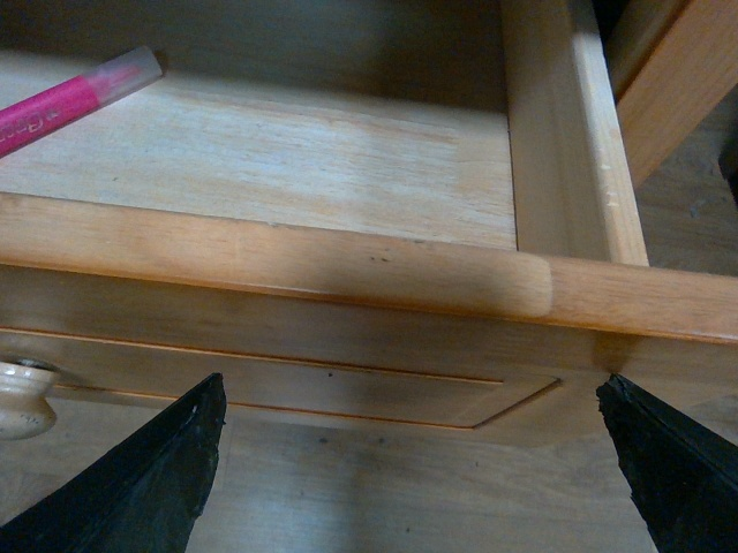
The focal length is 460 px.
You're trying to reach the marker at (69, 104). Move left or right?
left

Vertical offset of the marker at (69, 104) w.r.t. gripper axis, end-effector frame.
3.5 cm up

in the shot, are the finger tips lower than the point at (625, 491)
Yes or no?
no

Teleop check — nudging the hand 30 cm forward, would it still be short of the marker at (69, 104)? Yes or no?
no

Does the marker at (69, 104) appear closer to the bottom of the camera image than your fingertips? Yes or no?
no

